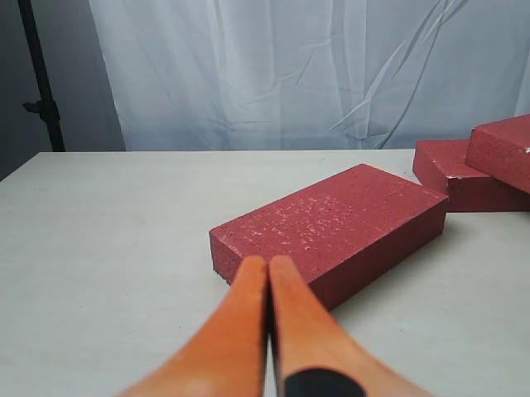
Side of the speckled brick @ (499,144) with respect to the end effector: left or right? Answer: right
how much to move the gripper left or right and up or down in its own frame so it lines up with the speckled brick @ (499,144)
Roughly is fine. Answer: right by 27 centimeters, down by 5 centimeters
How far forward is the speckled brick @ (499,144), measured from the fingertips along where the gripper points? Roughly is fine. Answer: approx. 35 centimeters
